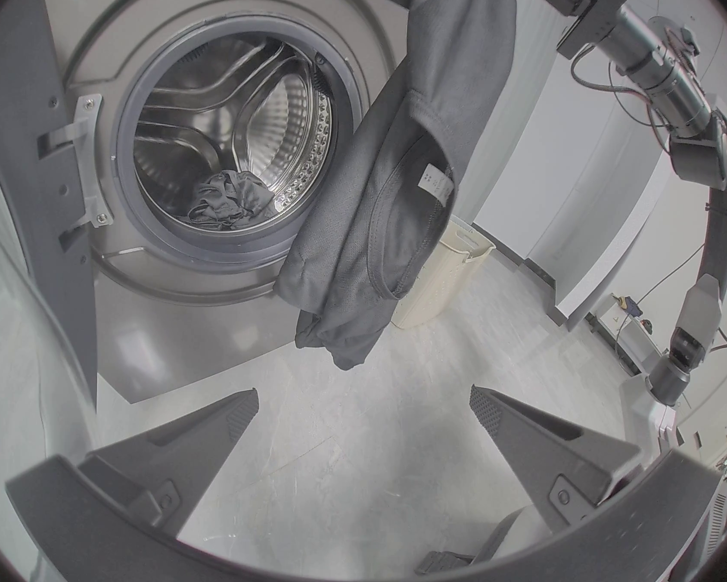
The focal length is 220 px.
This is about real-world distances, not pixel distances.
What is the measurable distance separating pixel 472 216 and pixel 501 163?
62.9 cm

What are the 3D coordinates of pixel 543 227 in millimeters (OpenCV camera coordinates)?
(1792, -605, 1794)

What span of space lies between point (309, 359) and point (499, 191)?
239.8cm

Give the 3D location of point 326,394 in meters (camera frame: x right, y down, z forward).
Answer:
(-0.093, 0.261, 0.530)

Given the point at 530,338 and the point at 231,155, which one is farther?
the point at 530,338

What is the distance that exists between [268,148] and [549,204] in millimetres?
2434

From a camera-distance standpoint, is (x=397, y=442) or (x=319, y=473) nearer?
(x=319, y=473)

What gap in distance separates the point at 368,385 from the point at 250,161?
650 mm

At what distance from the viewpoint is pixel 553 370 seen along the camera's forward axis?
0.93 meters

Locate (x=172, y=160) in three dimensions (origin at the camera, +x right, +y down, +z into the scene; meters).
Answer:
(-0.393, -0.264, 0.324)

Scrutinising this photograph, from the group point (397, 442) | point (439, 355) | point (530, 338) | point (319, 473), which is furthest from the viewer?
point (530, 338)

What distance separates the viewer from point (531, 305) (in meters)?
1.42

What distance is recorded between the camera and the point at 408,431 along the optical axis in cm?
52.4

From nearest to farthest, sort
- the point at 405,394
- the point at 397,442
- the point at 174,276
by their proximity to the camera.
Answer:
the point at 174,276 < the point at 397,442 < the point at 405,394

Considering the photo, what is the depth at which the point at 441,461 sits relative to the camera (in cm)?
48.2

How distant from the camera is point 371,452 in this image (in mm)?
458

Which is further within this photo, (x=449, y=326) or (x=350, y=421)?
(x=449, y=326)

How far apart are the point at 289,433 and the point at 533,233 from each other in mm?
2523

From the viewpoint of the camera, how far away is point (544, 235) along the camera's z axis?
188.6 centimetres

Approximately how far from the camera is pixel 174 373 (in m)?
0.34

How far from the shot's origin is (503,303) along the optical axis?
4.134 ft

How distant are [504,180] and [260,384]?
256.8 centimetres

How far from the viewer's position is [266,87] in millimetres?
356
